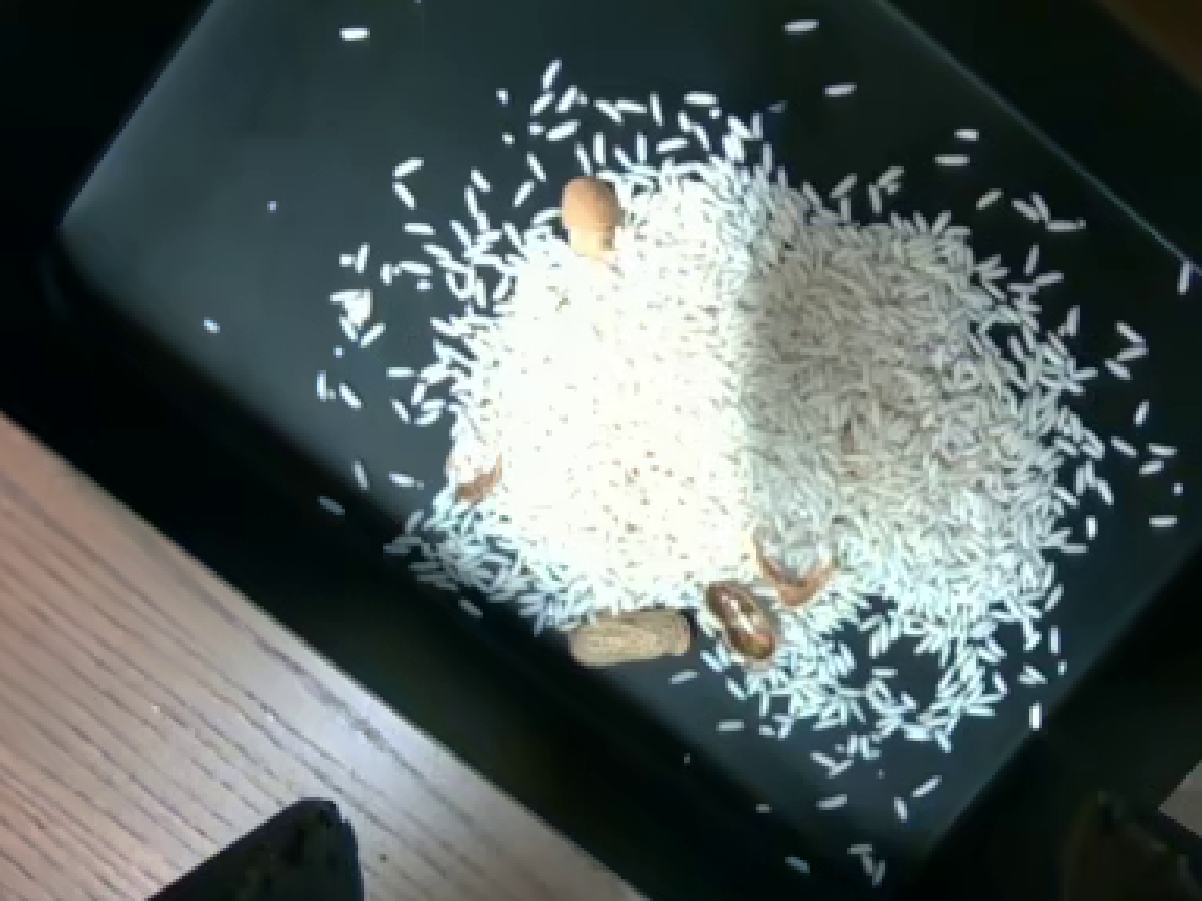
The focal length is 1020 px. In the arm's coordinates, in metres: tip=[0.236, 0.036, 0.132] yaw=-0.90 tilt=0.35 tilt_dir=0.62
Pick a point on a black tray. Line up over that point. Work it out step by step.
Black tray: at (58, 243)
Going straight down, the gripper lands at: (688, 575)
Gap right in the picture ≈ -0.142 m
Gap up in the picture ≈ 0.073 m
Picture right, in the arm's axes = (cos(yaw), sin(yaw)) = (cos(-0.90), sin(-0.90)) = (0.622, -0.783)
Picture up, in the arm's axes = (-sin(yaw), cos(yaw)) = (0.783, 0.622)
Move = gap right × picture right + gap up × picture up = -0.142 × (0.622, -0.783) + 0.073 × (0.783, 0.622) = (-0.031, 0.157) m
New position = tip + move = (0.236, 0.036) + (-0.031, 0.157) = (0.205, 0.193) m
Distance to move = √((-0.031)² + 0.157²) = 0.160 m
Already lined up (within 0.02 m)? 0.160 ≥ 0.02, so no
